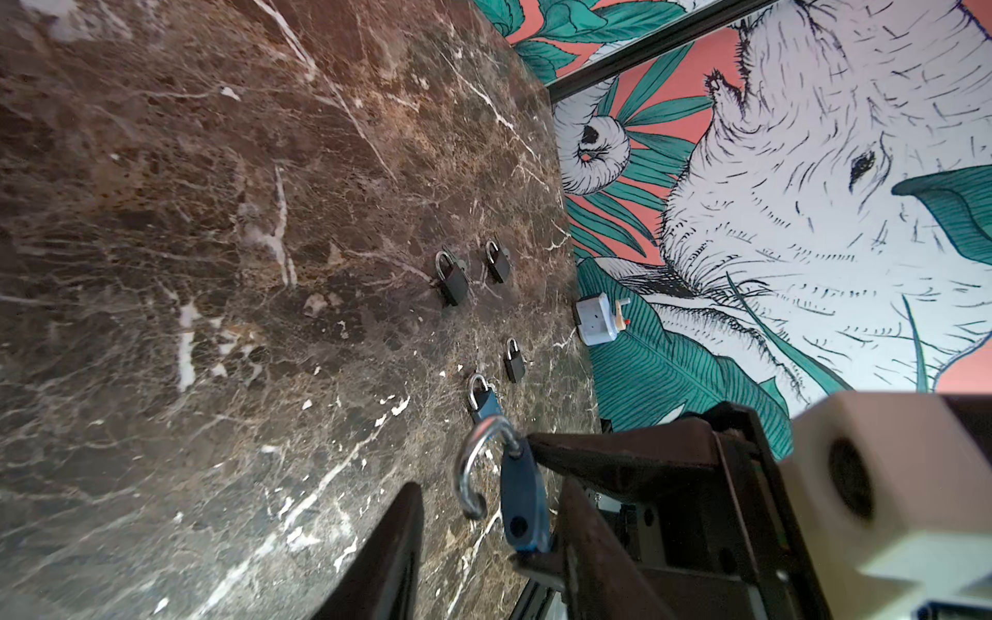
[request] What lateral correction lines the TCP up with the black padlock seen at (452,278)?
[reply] Left: 2.9 centimeters.
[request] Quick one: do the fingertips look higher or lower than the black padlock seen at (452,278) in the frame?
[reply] Lower.
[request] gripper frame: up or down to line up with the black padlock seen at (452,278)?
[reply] Down.
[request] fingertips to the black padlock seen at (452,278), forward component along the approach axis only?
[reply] 25.4 centimeters.
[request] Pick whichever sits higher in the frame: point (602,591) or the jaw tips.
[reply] The jaw tips.
